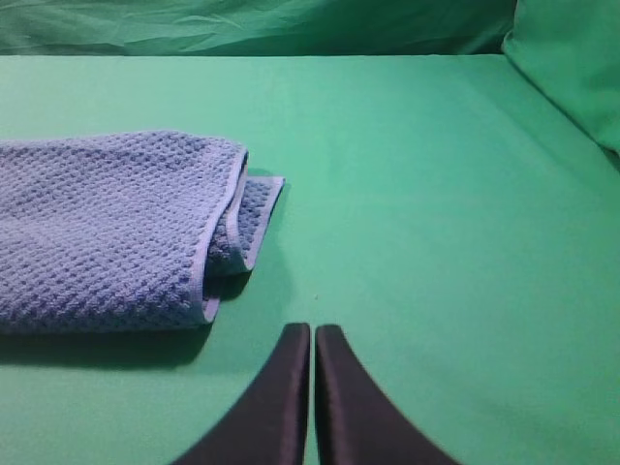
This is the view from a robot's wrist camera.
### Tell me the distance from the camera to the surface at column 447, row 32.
68.5 cm

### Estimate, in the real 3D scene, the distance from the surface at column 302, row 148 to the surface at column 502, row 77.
24.4 cm

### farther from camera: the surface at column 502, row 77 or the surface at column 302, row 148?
the surface at column 502, row 77

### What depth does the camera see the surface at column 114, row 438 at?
25.5 cm

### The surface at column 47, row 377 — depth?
28.0 cm

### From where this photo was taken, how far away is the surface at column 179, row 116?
53.7 cm

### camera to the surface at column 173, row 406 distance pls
26.7 cm

